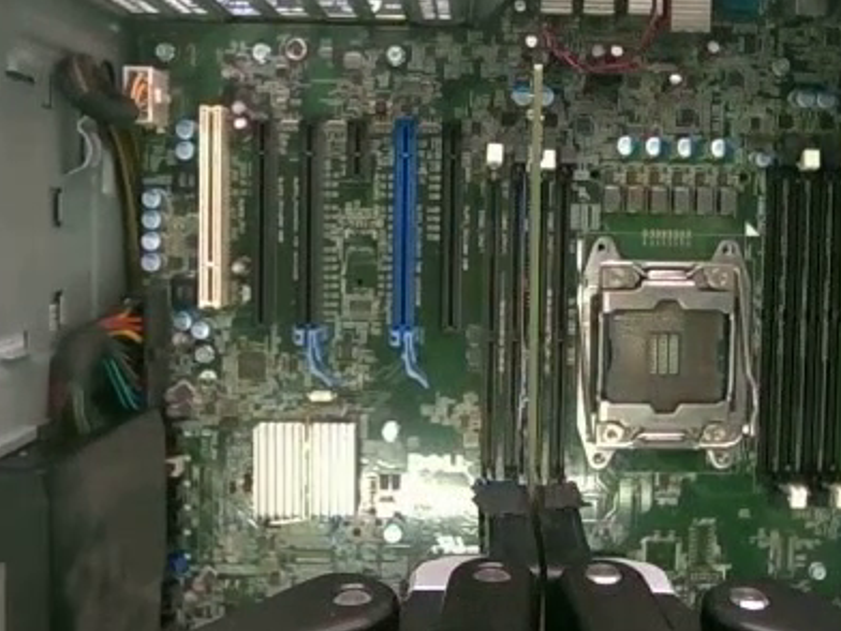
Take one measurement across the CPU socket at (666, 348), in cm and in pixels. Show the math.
Actual size ≈ 8.3 cm
Edges: (666, 262), (666, 449)
Size in the image = 449 − 262 = 187 px
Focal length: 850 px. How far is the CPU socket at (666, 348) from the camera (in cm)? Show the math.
Depth = focal length × actual size / size in the image = 850 × 8.3 / 187 = 37.7 cm
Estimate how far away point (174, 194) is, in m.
0.367
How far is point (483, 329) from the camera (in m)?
0.374
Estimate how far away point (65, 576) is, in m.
0.265
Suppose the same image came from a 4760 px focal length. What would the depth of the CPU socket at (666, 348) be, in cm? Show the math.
Depth = focal length × actual size / size in the image = 4760 × 8.3 / 187 = 211.3 cm
